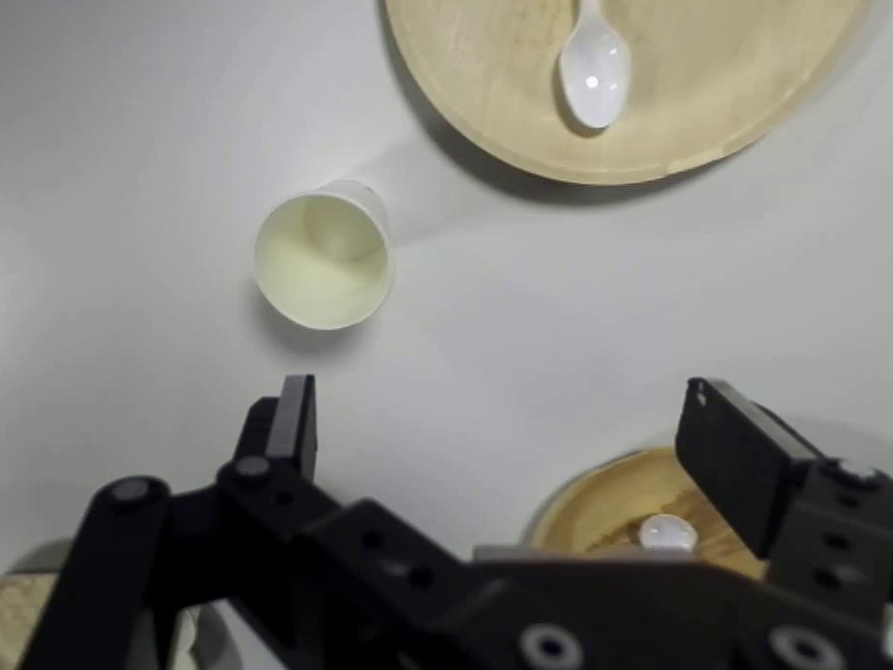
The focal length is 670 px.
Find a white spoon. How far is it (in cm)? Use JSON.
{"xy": [596, 50], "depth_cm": 36.6}
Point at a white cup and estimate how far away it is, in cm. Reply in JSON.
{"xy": [322, 241], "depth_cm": 44.8}
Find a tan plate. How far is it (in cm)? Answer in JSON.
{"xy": [736, 30], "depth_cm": 36.2}
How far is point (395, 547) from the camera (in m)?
0.088
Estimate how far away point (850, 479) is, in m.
0.112
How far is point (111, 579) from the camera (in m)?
0.088
